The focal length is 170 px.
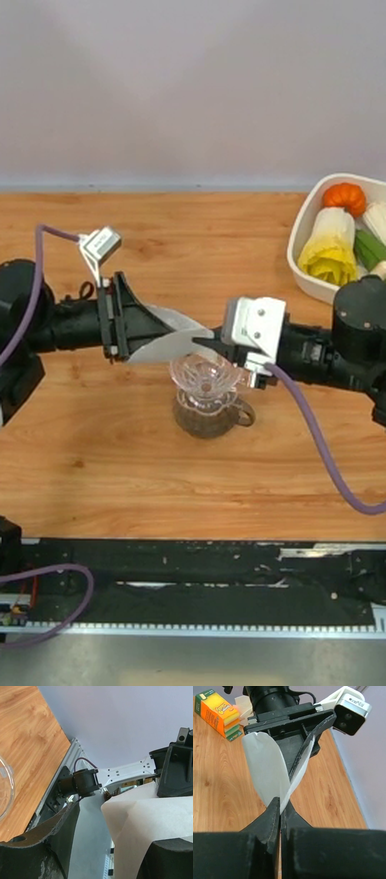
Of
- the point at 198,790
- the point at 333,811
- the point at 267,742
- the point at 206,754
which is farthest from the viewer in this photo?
the point at 333,811

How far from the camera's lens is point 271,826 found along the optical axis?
8.4 centimetres

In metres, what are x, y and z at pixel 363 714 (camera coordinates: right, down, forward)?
(0.091, -0.083, 0.215)

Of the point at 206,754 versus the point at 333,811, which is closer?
the point at 206,754

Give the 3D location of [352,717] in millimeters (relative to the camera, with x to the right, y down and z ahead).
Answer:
(79, -83, 221)

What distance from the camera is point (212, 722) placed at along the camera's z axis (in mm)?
552

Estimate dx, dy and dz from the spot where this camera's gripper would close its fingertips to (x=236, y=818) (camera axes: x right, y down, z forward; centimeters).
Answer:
(-13.3, 8.3, 32.3)

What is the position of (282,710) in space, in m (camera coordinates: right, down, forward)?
(-0.008, -0.080, 0.192)

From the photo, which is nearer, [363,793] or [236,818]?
[236,818]

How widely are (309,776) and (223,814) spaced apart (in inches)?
14.01

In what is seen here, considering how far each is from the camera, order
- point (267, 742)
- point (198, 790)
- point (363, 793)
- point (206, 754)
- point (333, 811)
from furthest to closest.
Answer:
point (363, 793), point (333, 811), point (206, 754), point (198, 790), point (267, 742)

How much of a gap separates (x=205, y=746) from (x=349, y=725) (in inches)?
17.74

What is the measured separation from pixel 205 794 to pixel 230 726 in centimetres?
24.3

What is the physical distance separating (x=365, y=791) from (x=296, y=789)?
0.33 metres

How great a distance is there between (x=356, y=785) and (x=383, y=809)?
0.15 meters

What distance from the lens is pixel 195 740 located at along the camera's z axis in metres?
0.52

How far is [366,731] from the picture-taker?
0.75m

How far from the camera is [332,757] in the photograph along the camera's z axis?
0.81 m

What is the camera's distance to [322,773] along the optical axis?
0.73 m

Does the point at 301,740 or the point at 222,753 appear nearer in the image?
the point at 301,740

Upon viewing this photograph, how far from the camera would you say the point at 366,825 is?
71.5 centimetres

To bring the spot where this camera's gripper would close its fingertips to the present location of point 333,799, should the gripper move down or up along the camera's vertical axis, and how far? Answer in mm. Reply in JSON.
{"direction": "down", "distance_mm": 50}

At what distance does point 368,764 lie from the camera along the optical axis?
74.0cm

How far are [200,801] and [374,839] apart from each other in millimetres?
485

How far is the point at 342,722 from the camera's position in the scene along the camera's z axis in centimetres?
23.5

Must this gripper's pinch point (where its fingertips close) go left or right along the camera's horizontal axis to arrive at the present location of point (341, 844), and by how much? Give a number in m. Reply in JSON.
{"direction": "right", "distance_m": 0.024}

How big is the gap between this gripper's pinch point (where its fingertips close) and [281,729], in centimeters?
8.1
